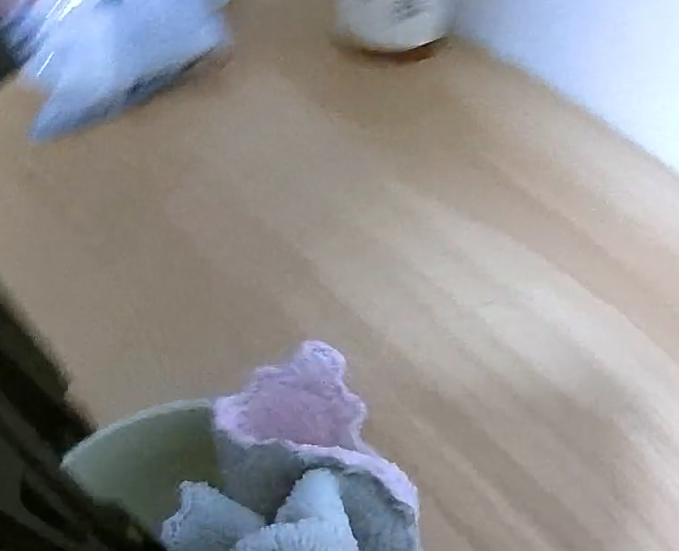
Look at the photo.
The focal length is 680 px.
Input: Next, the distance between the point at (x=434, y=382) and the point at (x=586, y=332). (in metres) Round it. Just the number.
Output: 0.07
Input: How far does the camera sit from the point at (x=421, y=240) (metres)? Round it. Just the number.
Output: 0.31
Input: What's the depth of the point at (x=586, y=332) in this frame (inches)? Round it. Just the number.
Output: 11
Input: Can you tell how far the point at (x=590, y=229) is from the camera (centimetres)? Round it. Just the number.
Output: 32
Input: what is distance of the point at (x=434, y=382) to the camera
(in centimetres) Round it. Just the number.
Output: 27
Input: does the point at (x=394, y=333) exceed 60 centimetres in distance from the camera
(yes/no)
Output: no
